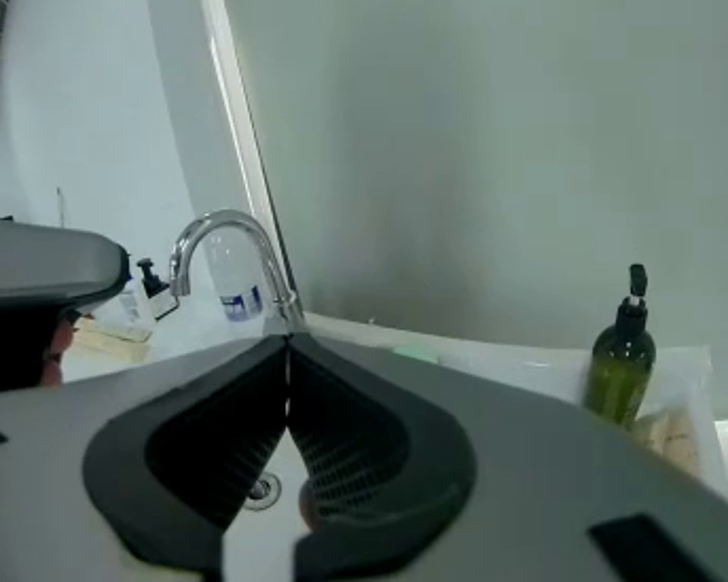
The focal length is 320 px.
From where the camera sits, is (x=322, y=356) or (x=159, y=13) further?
(x=159, y=13)

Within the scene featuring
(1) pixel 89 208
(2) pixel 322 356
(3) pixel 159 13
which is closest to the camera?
(2) pixel 322 356

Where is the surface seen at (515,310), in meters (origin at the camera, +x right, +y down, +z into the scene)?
(0.271, 0.043, 0.590)

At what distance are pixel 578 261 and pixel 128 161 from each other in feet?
3.173

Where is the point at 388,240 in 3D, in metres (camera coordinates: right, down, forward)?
(0.049, -0.097, 0.631)

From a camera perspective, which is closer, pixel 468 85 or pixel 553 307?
pixel 468 85

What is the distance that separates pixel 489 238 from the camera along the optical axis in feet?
1.775

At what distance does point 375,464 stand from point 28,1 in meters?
2.112

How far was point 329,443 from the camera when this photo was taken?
0.325 ft

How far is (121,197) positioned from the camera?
0.696m

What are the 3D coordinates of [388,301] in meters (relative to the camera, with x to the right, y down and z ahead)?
(0.052, 0.023, 0.711)

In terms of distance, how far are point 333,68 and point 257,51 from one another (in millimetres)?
201

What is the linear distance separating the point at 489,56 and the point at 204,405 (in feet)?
1.734

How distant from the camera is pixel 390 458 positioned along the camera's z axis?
0.251ft

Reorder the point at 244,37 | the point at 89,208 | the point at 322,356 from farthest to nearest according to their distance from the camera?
the point at 89,208 → the point at 244,37 → the point at 322,356

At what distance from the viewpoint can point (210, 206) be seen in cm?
59.2

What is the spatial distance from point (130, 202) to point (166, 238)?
0.181m

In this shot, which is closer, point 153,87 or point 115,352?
point 153,87

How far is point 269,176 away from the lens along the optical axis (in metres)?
0.678

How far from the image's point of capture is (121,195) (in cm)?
69.1

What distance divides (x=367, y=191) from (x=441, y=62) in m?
0.267

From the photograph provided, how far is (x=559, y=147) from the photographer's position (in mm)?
420

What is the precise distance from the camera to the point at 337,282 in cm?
75.1
